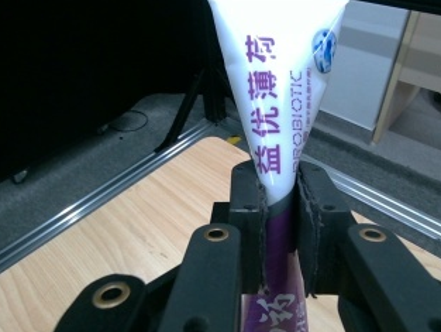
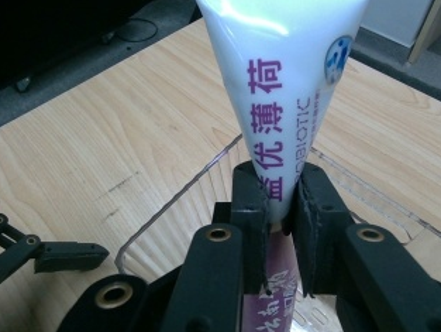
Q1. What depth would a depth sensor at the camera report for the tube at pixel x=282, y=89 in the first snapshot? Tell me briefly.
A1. Close to 0.08 m.

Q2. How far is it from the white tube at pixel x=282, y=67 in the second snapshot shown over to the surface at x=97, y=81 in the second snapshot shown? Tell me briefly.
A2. 0.34 m or so.

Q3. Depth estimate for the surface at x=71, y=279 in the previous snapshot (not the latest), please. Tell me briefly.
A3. Close to 0.38 m.

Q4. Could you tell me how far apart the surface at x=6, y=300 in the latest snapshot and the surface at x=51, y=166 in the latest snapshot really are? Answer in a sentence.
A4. It comes to 0.11 m.

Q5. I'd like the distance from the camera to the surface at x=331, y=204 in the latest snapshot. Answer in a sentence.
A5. It's 0.07 m away.

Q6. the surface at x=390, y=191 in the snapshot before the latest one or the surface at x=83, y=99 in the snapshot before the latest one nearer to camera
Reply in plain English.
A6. The surface at x=390, y=191 in the snapshot before the latest one, it seems.

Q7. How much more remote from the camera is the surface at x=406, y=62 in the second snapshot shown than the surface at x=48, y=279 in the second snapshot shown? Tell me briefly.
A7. About 0.95 m.

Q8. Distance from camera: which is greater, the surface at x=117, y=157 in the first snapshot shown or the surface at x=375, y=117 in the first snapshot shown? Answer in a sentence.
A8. The surface at x=117, y=157 in the first snapshot shown is further.

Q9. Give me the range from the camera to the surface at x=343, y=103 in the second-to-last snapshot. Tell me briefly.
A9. Approximately 1.36 m.

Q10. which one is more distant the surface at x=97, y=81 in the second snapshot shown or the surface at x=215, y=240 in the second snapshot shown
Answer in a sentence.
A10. The surface at x=97, y=81 in the second snapshot shown is the more distant one.

